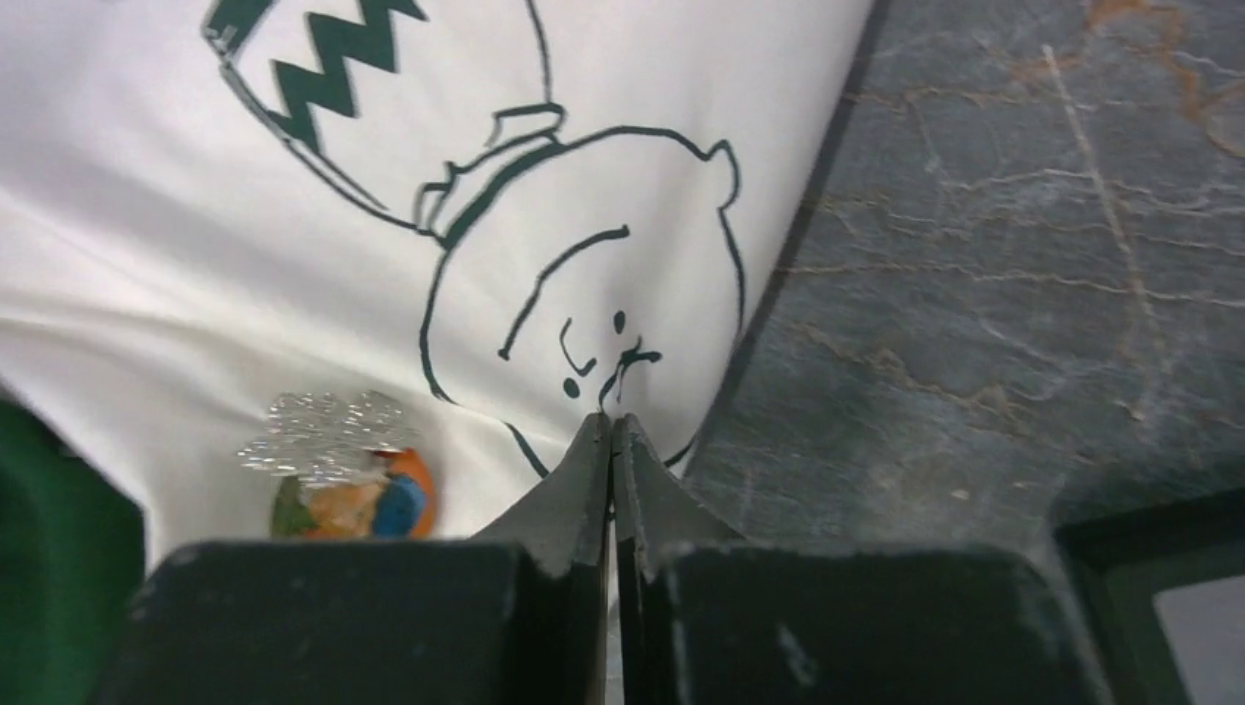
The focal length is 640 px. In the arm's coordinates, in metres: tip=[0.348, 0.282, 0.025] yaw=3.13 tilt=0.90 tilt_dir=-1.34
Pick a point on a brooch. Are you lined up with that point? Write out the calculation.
Brooch: at (356, 492)
Where the gripper would land, going straight down: (621, 422)
Offset right in the picture ≈ -0.066 m
Offset up in the picture ≈ -0.019 m
Picture right, in the arm's axes = (cos(yaw), sin(yaw)) = (cos(3.13), sin(3.13)) = (-1.000, 0.012)
Picture up, in the arm's axes = (-sin(yaw), cos(yaw)) = (-0.012, -1.000)
Move = offset right · picture right + offset up · picture up = -0.066 · (-1.000, 0.012) + (-0.019) · (-0.012, -1.000) = (0.066, 0.018) m
Target = tip + move = (0.348, 0.282) + (0.066, 0.018) = (0.414, 0.300) m
Length of the move = √(0.066² + 0.018²) = 0.068 m
Lined up (within 0.02 m)? 0.068 ≥ 0.02, so no
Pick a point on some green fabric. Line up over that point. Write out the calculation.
Green fabric: at (71, 525)
Where the gripper would land, going straight down: (621, 422)
Offset right in the picture ≈ -0.143 m
Offset up in the picture ≈ -0.029 m
Picture right, in the arm's axes = (cos(yaw), sin(yaw)) = (cos(3.13), sin(3.13)) = (-1.000, 0.012)
Picture up, in the arm's axes = (-sin(yaw), cos(yaw)) = (-0.012, -1.000)
Move = offset right · picture right + offset up · picture up = -0.143 · (-1.000, 0.012) + (-0.029) · (-0.012, -1.000) = (0.143, 0.027) m
Target = tip + move = (0.348, 0.282) + (0.143, 0.027) = (0.491, 0.309) m
Length of the move = √(0.143² + 0.027²) = 0.146 m
Lined up before moving (within 0.02 m)? 0.146 ≥ 0.02, so no
